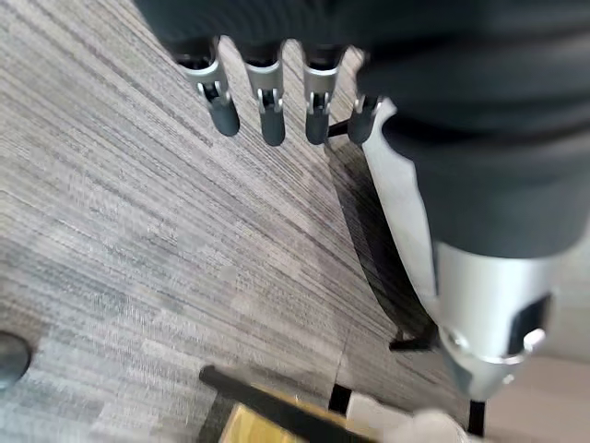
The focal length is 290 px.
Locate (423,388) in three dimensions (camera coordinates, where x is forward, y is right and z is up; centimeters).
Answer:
(82.4, 34.6, -42.6)

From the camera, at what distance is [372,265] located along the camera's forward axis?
768 mm

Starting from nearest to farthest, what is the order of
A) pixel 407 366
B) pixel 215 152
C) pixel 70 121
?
pixel 70 121, pixel 215 152, pixel 407 366

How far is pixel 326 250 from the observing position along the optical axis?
668mm

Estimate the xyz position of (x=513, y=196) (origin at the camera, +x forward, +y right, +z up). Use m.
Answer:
(0.061, 0.044, 0.009)

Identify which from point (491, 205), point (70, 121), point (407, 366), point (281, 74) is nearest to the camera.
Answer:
point (491, 205)

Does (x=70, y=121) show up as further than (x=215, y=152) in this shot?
No

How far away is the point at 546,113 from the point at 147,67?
57.3 centimetres

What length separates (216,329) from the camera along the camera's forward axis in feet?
1.560

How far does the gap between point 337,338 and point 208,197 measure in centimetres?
40.7

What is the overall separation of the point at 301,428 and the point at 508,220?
263mm

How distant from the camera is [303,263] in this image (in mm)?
617

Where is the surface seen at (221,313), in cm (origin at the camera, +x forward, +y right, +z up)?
(48.5, -13.4, -12.7)

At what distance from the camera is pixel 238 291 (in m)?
0.509

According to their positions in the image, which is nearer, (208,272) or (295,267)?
(208,272)

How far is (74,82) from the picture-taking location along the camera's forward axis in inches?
15.95

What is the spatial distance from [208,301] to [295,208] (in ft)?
0.879

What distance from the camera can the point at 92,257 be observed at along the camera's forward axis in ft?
1.274

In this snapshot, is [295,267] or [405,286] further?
[405,286]

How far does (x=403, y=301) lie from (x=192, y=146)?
0.671 meters

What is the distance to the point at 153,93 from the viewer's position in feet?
1.548

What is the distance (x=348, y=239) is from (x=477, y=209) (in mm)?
661

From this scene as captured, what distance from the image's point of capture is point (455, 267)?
0.270ft
